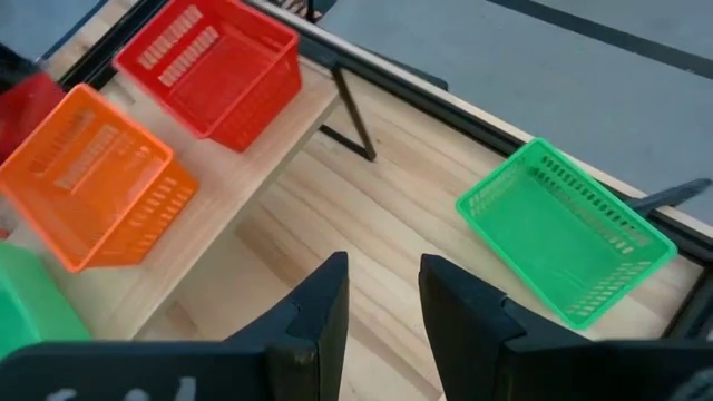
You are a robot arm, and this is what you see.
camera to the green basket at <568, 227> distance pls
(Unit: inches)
15.1 in.

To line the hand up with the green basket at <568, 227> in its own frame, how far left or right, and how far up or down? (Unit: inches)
Right 8.7 in, down 4.1 in.

